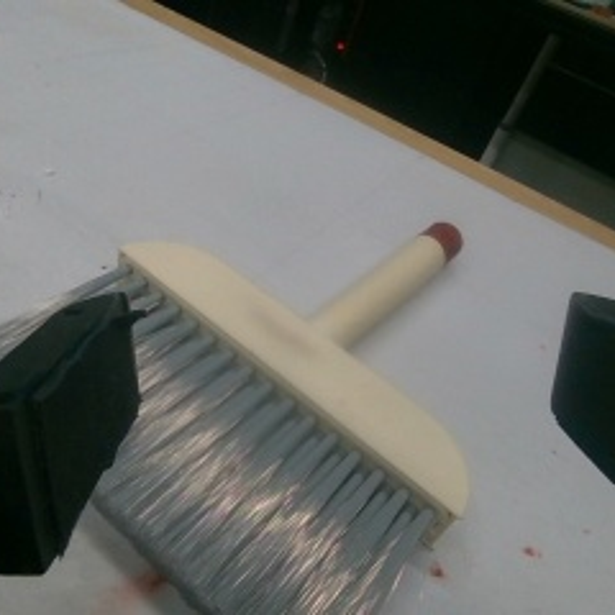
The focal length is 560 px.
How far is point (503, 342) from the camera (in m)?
0.29
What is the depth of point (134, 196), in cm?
29.1
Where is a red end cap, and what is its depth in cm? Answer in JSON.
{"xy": [444, 231], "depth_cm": 31.5}
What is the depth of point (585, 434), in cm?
8.8
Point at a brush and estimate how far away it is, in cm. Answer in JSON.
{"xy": [285, 480], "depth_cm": 17.4}
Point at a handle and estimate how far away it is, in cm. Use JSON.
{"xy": [375, 295], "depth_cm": 26.6}
